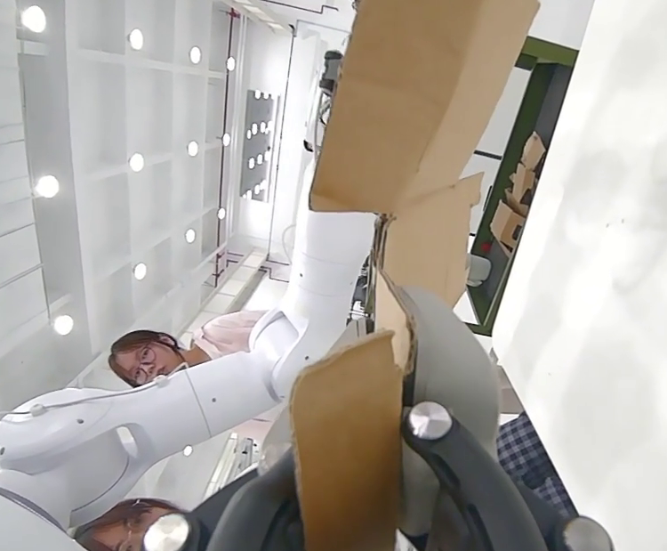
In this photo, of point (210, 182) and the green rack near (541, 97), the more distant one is point (210, 182).
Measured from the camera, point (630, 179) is 365 millimeters away.
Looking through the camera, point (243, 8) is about 6742 millimeters away.
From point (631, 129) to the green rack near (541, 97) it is 783 millimeters.
